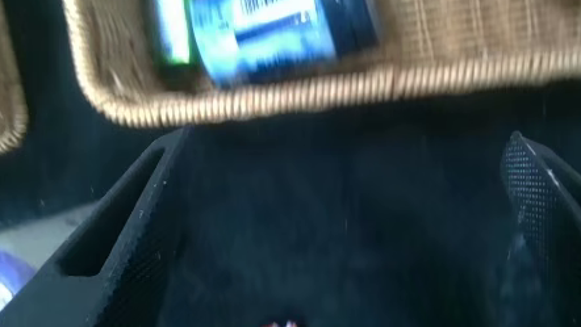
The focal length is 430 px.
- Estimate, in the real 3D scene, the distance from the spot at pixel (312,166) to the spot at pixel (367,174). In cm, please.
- 3.2 centimetres
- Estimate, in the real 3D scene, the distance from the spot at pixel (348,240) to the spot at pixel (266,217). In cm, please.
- 5.0 centimetres
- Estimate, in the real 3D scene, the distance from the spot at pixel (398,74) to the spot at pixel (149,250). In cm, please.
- 11.9 centimetres
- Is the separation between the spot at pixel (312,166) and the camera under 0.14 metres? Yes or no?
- no
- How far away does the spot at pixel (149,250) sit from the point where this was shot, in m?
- 0.095 metres
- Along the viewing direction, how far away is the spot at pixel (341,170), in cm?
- 24.1 centimetres
